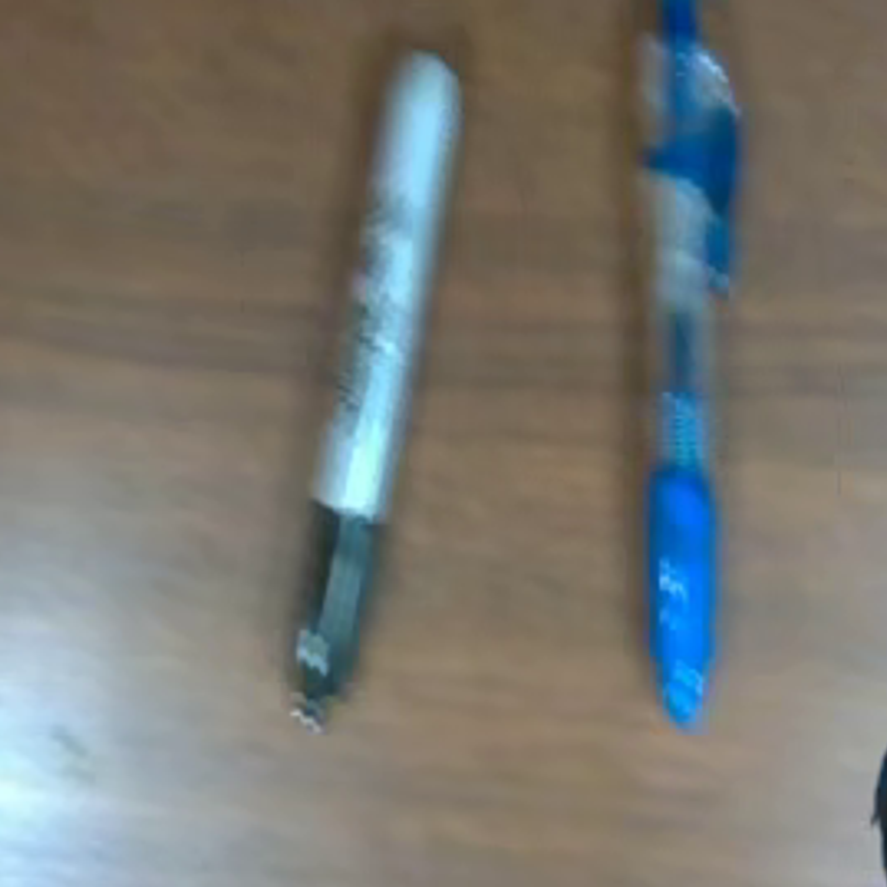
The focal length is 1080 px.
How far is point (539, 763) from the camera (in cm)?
23.2
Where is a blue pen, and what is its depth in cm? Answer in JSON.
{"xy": [694, 120], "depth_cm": 18.6}
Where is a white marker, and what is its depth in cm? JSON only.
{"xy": [417, 150], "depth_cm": 19.5}
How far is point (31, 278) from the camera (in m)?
0.215
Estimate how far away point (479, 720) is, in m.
0.231
